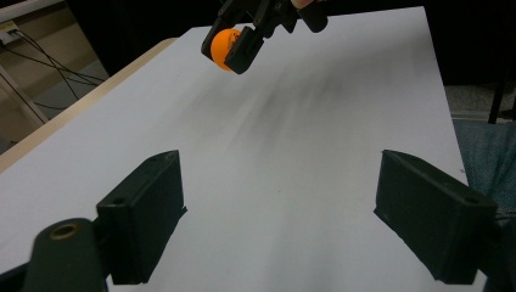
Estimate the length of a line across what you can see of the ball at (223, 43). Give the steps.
Real span ≈ 3.7 cm
Endpoints: (218, 64), (228, 28)
Span in pixels = sqrt((228 - 218)^2 + (64 - 28)^2) = 37 px
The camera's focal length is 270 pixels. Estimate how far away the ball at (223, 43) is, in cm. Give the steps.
Distance from the camera = focal length * real span / span in pixels = 270 * 3.7 / 37 = 27.0 cm
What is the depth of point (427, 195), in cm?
7.6
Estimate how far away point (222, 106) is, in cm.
36.6
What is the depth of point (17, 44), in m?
1.41
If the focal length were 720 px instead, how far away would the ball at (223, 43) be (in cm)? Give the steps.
Distance from the camera = focal length * real span / span in pixels = 720 * 3.7 / 37 = 72.0 cm
